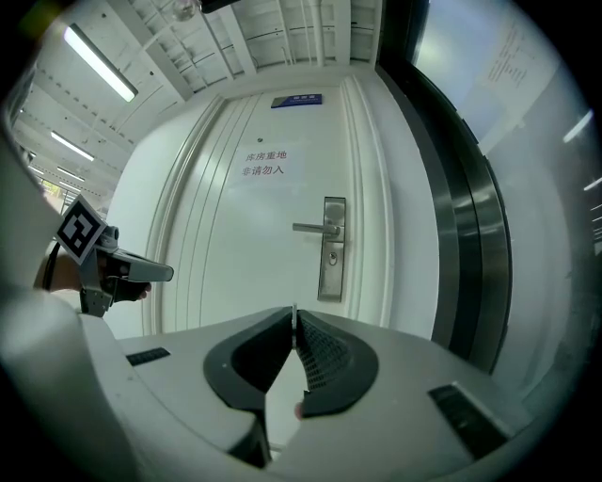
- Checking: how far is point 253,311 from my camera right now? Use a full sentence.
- The distance from the camera to point 253,311 comes out to 42.4 cm.
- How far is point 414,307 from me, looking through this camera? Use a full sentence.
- Relative to the camera, point 414,307 sits at a depth of 33.6 cm.
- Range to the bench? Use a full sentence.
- No bench in view, so I can't say.
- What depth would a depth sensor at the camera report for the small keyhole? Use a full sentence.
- Along the camera's viewing axis, the small keyhole is 42.3 cm out.
